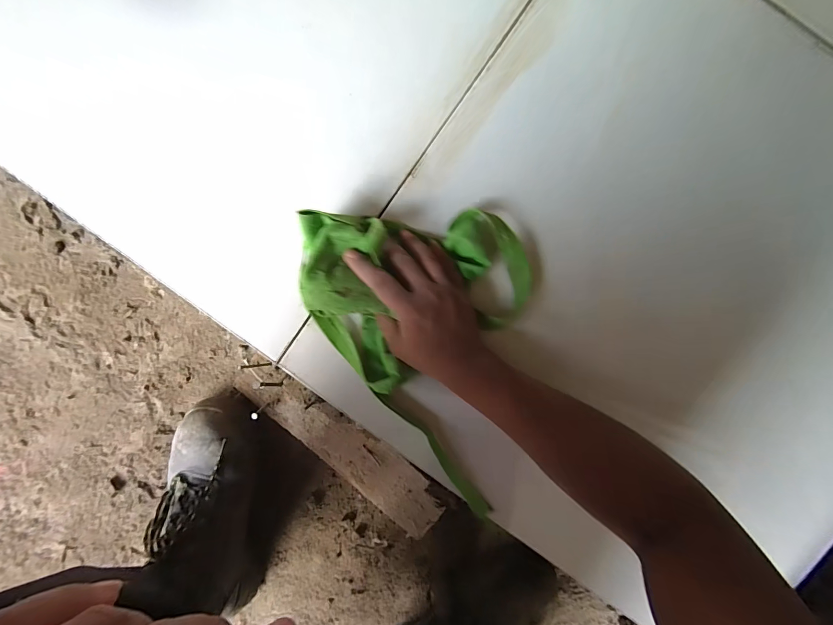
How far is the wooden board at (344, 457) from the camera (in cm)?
46.3
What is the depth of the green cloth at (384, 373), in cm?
37.4
